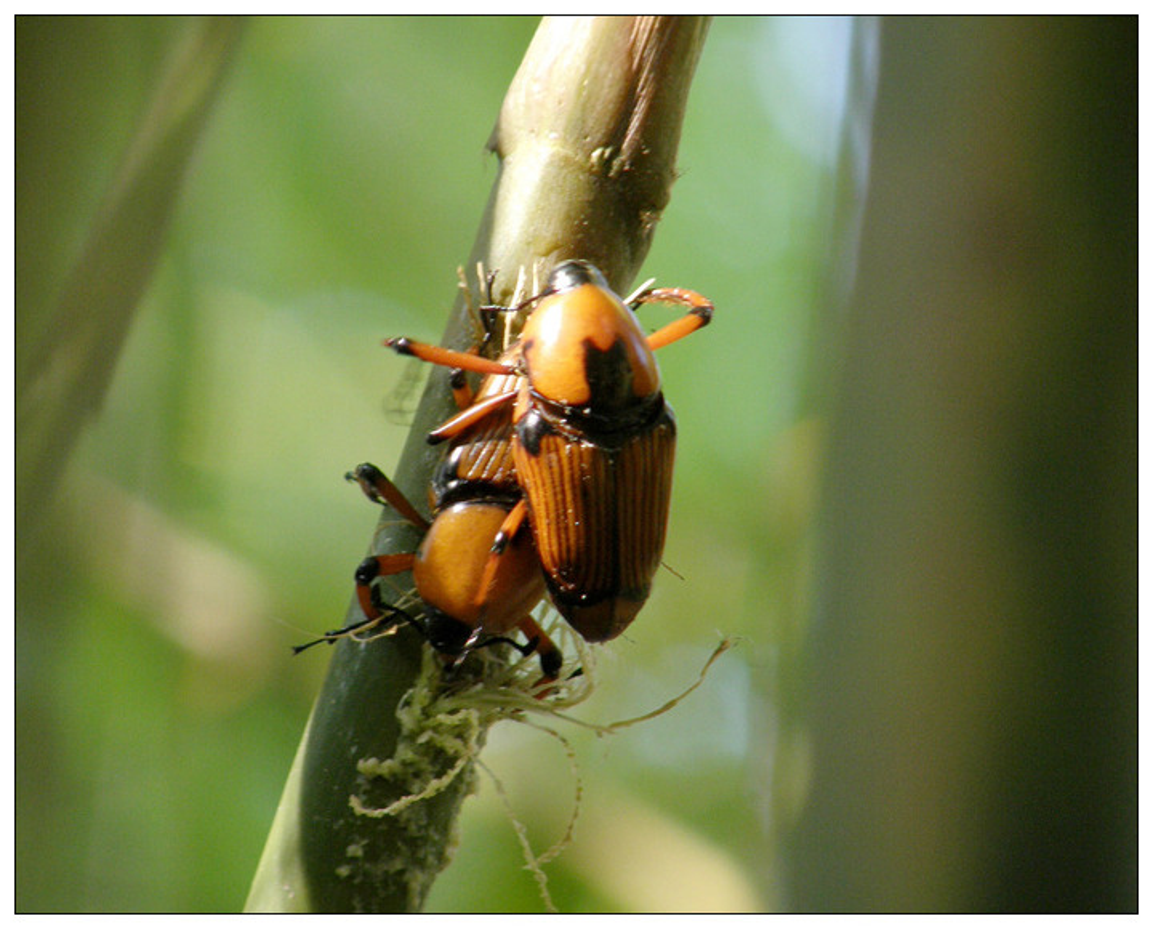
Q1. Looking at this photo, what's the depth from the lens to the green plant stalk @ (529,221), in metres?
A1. About 0.102 m.

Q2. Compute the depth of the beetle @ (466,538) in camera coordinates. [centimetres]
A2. That's 11.5 cm.

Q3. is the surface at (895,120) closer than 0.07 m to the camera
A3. no

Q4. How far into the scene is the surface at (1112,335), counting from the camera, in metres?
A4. Looks like 0.123 m.

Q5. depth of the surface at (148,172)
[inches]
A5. I'd estimate 5.2 in.

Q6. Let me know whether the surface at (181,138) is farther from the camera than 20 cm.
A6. no

